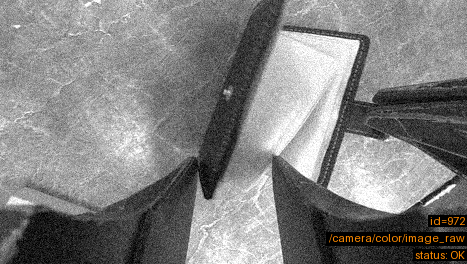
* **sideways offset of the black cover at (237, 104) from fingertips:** right: 0.2 cm
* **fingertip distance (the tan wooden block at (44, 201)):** 12.5 cm
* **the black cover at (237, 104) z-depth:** 11.5 cm
